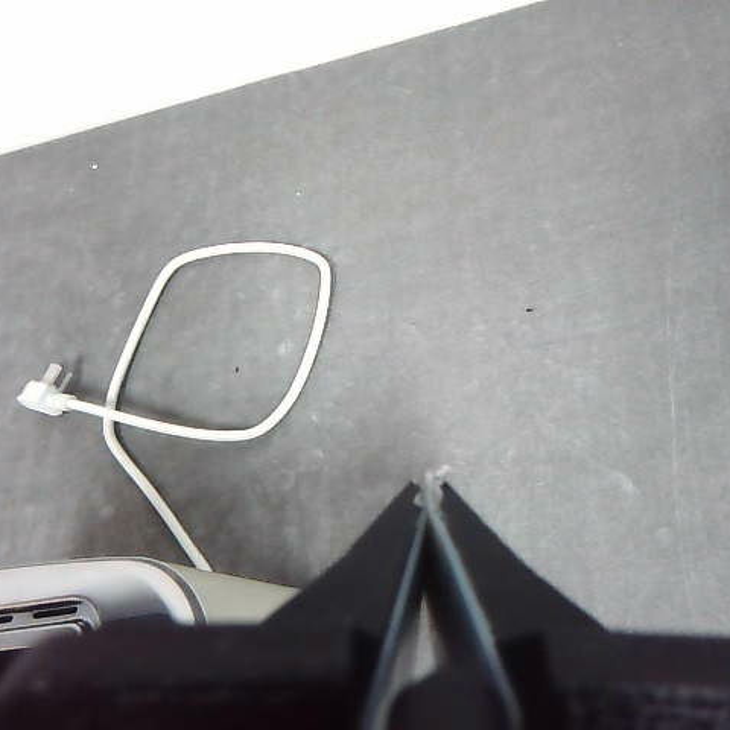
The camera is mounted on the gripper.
How would the gripper need to translate, in its own coordinates, for its tips to touch the toaster at [84, 606]? Report lengths in meters. Digits only. Count right and up and forward as positive.

(-0.142, -0.119, 0.108)

